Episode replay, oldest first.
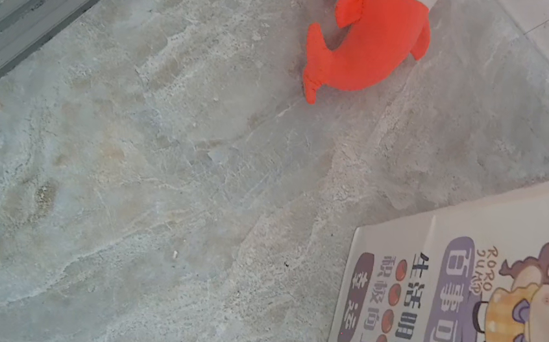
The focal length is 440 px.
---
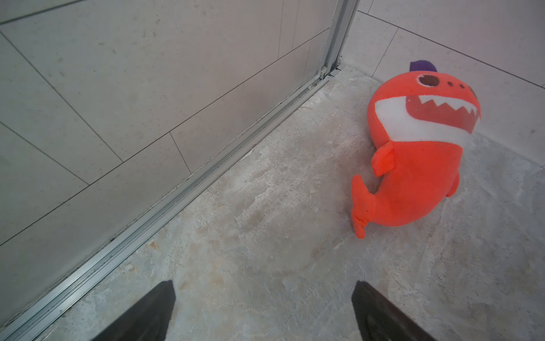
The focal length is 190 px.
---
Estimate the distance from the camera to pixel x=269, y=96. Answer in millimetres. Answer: 334
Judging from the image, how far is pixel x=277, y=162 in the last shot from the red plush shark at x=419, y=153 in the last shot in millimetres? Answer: 163
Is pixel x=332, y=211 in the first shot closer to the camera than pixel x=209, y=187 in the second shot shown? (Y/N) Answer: N.
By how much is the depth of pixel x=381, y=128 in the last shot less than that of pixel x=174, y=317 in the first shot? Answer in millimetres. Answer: 108
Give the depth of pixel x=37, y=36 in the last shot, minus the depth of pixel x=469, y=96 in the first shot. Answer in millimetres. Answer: -359
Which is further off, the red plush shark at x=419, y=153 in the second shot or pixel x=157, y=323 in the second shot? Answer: red plush shark at x=419, y=153 in the second shot
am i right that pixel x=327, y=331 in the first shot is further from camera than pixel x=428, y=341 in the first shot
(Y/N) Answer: Y.
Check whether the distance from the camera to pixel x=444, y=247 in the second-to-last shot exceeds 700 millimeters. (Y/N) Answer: N.
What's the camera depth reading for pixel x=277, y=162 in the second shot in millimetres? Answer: 268
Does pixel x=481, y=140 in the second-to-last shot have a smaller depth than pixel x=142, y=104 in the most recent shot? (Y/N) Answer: N.
